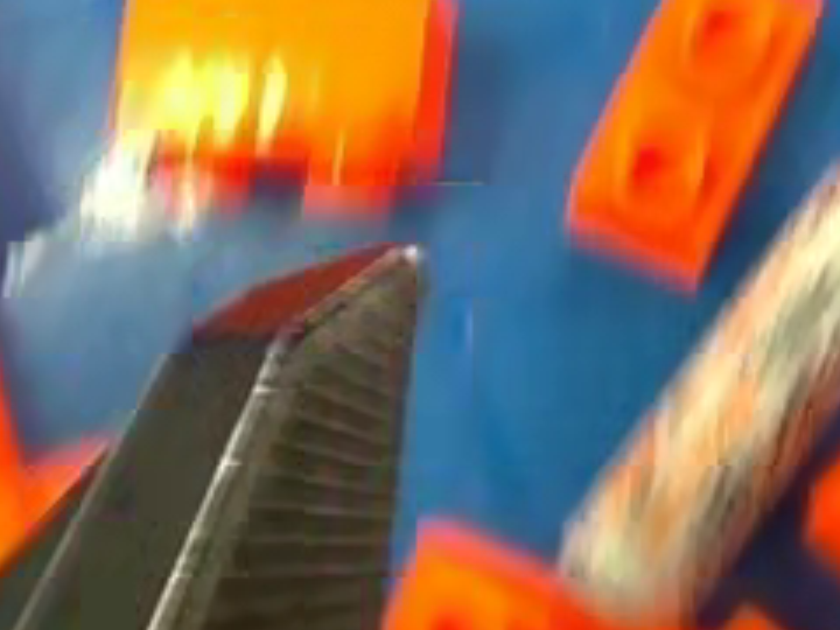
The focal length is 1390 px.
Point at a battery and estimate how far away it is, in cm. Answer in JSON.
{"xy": [659, 526], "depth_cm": 13.4}
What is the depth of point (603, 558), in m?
0.133
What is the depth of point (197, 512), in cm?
6.6
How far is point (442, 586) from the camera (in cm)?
13.3
